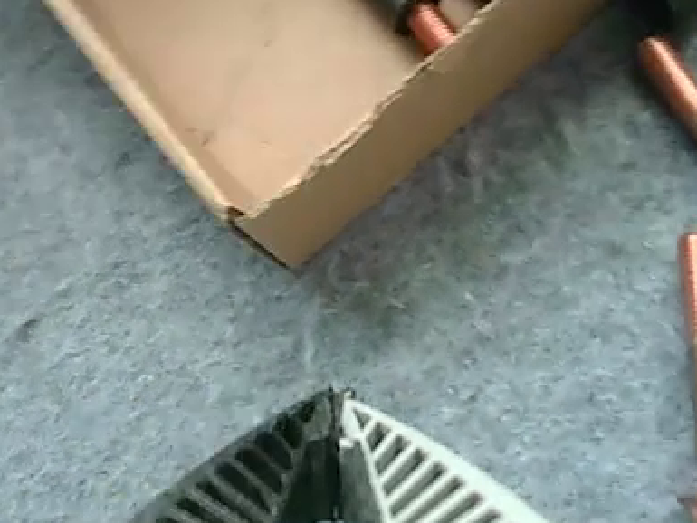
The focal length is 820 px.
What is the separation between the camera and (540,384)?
0.211 m

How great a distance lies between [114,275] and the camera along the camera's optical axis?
25.0 centimetres

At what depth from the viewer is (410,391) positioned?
21.9 cm

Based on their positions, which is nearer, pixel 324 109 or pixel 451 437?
pixel 451 437

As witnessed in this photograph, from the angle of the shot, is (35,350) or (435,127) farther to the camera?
(35,350)

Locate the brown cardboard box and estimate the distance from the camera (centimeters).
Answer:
[406, 123], 20.2 centimeters

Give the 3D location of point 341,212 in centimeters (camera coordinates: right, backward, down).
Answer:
(-0.2, -22.2, -1.3)

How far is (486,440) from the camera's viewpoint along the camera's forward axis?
211mm

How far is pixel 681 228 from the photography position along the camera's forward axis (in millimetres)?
212

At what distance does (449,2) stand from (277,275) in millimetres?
95

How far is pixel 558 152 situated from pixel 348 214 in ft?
0.199

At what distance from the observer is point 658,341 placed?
20.6cm

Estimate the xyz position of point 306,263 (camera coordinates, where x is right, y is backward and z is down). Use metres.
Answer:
(-0.012, -0.235, 0.001)

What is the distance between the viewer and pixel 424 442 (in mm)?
113

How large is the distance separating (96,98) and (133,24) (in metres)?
0.026

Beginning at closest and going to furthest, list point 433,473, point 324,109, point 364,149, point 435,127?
point 433,473, point 364,149, point 435,127, point 324,109

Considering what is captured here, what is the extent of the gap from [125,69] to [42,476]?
11.8 cm

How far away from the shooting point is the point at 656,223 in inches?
8.41
